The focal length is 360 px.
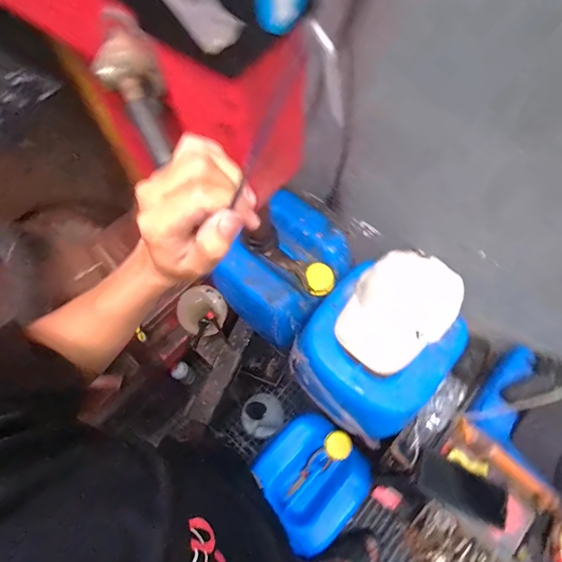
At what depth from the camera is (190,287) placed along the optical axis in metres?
1.085

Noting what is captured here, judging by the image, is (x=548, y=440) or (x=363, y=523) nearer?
(x=548, y=440)

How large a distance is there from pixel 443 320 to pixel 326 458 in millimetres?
540

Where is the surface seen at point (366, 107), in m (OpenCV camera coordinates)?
(0.127, -0.258, 0.543)

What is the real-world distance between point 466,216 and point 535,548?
60.1 centimetres

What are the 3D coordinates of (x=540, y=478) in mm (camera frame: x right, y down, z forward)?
(425, 324, 597)

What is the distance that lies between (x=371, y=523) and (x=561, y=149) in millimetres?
1222

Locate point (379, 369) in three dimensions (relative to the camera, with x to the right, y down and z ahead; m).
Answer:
(0.181, 0.164, 0.673)

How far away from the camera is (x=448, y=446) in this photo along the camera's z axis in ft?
2.419

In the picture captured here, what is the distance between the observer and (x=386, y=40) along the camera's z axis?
47.6cm

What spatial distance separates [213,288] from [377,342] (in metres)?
0.572

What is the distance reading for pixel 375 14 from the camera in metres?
0.461

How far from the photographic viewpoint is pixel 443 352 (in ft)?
2.193

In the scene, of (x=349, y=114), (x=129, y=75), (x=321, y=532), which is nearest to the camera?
(x=129, y=75)

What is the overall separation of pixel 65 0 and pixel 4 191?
0.769 metres

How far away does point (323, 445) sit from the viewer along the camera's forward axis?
1.005 meters

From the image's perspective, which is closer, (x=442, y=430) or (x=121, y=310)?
(x=121, y=310)

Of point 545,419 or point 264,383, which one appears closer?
point 545,419

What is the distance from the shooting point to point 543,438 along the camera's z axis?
604 millimetres

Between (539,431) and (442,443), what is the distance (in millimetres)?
175

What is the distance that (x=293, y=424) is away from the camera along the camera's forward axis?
3.323ft

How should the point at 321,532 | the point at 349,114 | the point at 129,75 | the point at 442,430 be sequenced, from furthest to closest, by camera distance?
the point at 321,532, the point at 442,430, the point at 349,114, the point at 129,75

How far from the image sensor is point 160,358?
1.143 metres
